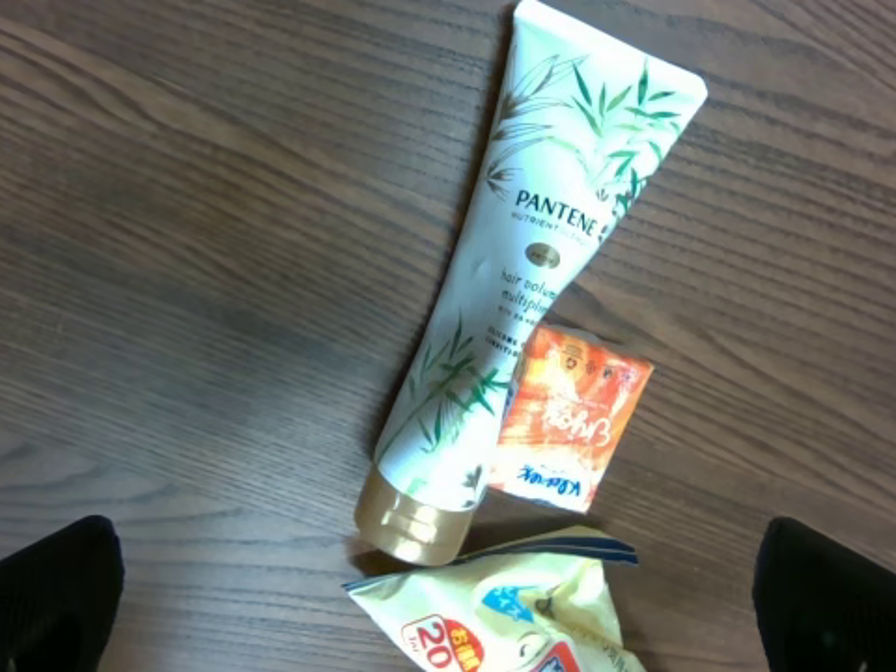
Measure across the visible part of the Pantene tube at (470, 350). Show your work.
Actual size ≈ 21.0 cm
Endpoints: (379, 546), (617, 39)
Apparent size = √((617 - 379)² + (546 - 39)²) = 560 px
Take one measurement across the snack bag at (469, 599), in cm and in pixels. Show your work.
Actual size ≈ 12.8 cm
Endpoints: (351, 599), (609, 599)
Apparent size = 609 - 351 = 258 px
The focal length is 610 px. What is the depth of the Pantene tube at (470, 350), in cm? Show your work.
Depth = focal length · actual size / apparent size = 610 · 21.0 / 560 = 22.9 cm
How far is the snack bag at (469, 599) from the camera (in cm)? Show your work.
Depth = focal length · actual size / apparent size = 610 · 12.8 / 258 = 30.3 cm
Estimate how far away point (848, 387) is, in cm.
29.5
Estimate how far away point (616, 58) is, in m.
0.215
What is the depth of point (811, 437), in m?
0.302
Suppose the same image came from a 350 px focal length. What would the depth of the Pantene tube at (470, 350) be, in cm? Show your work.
Depth = focal length · actual size / apparent size = 350 · 21.0 / 560 = 13.1 cm
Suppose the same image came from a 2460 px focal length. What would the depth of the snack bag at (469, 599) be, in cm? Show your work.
Depth = focal length · actual size / apparent size = 2460 · 12.8 / 258 = 122.0 cm
